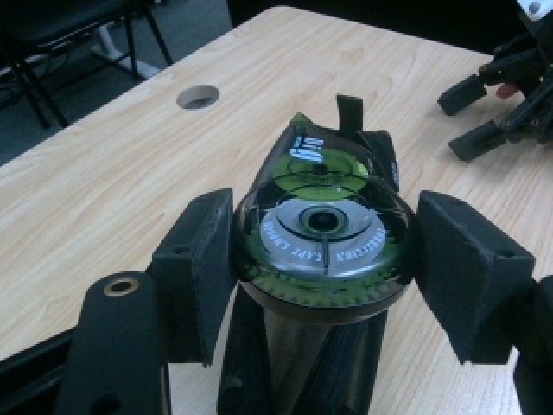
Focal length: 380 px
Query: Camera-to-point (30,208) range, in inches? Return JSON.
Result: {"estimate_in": 13.4}
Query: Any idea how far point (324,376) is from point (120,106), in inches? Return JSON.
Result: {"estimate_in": 15.3}
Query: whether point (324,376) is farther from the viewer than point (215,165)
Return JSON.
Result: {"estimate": false}
